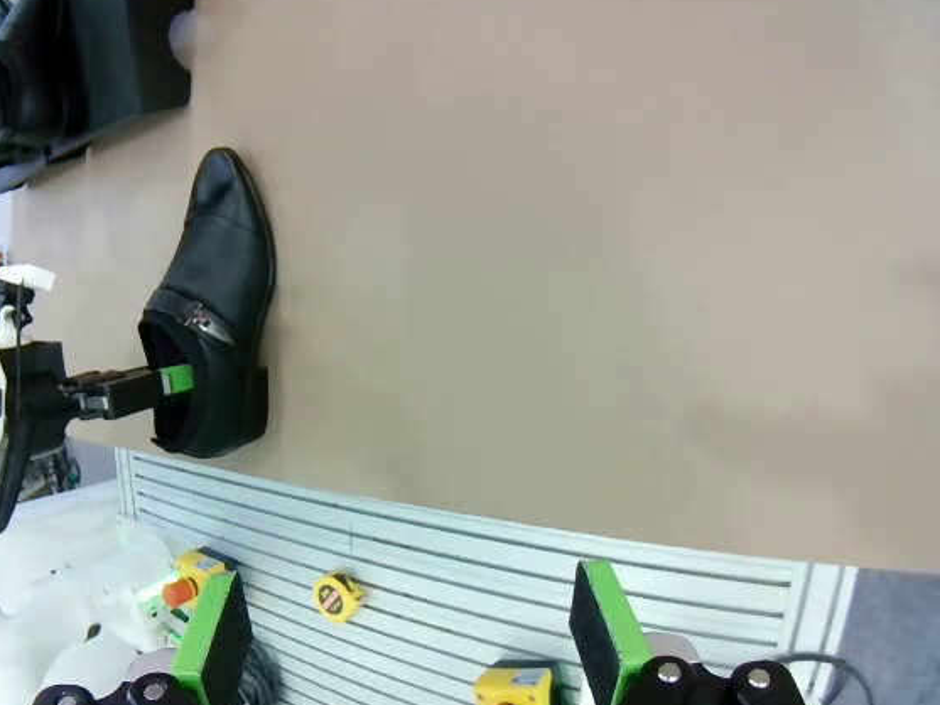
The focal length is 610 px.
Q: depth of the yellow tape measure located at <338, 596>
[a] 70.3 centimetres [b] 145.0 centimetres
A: a
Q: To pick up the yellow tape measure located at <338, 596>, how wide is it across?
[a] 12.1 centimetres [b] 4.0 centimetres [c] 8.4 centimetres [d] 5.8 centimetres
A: d
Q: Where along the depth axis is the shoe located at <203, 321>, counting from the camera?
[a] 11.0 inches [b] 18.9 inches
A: b
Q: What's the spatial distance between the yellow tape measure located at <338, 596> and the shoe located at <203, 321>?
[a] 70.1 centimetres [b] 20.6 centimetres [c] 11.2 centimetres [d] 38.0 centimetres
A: d
